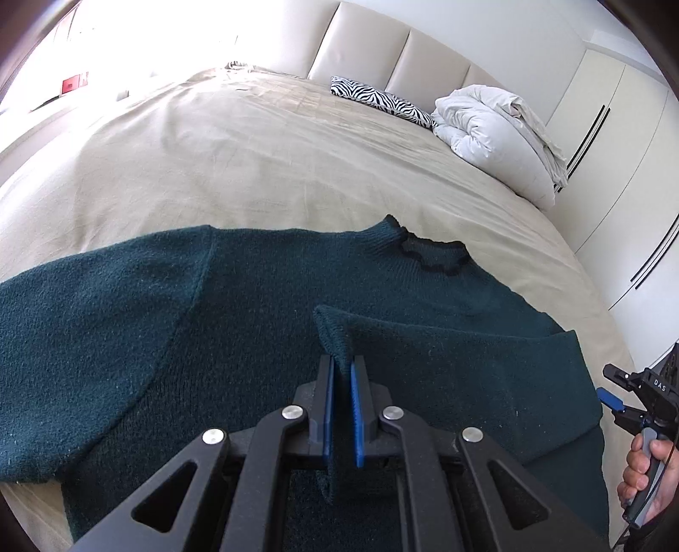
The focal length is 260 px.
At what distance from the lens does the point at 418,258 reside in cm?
21.6

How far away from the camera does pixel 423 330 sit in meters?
0.17

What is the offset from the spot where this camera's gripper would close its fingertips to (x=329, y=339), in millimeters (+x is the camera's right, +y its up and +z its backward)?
(-4, 8, -10)

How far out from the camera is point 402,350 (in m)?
0.15

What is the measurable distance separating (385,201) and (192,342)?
0.24m

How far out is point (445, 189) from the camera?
16.46 inches

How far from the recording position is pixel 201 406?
0.314 feet

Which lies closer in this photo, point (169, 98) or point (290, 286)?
point (290, 286)

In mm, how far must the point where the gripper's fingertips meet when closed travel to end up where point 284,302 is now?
43

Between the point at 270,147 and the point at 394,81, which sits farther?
the point at 394,81

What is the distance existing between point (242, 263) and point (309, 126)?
37.1 centimetres

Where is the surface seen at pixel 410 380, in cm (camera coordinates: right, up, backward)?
(4.3, -5.3, -14.4)

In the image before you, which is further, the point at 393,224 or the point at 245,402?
the point at 393,224

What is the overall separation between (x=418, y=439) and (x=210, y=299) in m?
0.12

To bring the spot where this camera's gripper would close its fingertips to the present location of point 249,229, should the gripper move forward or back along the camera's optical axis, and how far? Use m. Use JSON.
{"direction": "forward", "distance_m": 0.034}

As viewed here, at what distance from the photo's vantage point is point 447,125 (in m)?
1.03

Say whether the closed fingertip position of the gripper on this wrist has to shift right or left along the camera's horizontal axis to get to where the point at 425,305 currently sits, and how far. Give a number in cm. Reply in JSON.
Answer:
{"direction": "right", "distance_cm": 6.6}

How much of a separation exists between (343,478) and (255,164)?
26.8 cm

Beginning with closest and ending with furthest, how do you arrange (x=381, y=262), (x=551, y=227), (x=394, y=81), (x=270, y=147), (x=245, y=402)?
(x=245, y=402), (x=381, y=262), (x=270, y=147), (x=551, y=227), (x=394, y=81)

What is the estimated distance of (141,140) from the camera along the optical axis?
20.1 cm

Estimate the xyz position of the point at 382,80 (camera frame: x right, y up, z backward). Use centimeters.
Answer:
(26.8, 126.3, -116.4)

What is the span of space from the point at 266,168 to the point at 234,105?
30.8cm

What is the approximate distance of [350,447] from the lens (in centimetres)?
10.8

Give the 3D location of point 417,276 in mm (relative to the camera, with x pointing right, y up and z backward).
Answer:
(65, 12, -205)

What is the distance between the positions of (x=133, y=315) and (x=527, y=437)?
0.29m

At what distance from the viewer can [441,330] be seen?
176mm

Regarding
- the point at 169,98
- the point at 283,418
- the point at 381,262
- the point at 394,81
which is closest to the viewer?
the point at 283,418
